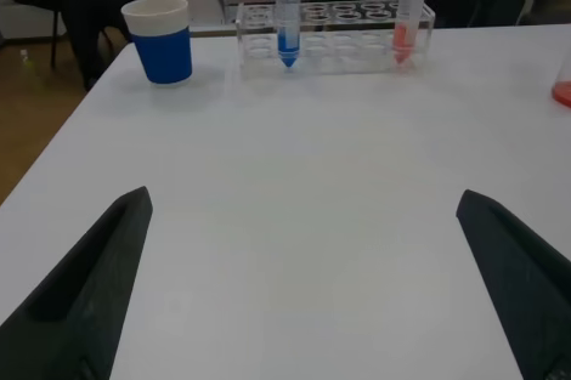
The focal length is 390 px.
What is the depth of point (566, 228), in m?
0.30
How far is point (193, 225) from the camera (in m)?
0.32
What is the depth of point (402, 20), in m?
0.48
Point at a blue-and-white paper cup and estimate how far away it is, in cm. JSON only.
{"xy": [154, 17], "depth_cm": 43.3}
